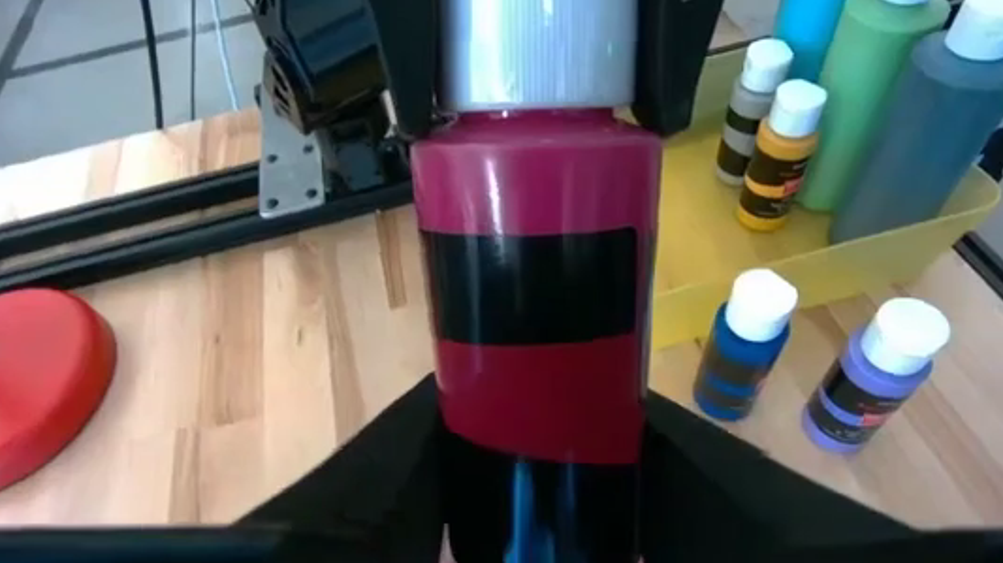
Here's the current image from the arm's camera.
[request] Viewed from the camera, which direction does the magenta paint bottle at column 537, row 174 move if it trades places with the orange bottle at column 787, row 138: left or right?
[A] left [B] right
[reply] B
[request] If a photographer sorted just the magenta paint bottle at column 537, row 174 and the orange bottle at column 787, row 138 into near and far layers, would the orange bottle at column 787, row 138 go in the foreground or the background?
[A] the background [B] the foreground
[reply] A
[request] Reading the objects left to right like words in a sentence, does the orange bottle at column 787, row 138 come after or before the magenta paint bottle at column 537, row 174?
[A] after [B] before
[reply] A
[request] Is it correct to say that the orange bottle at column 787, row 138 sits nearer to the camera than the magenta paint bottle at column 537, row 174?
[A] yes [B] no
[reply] B
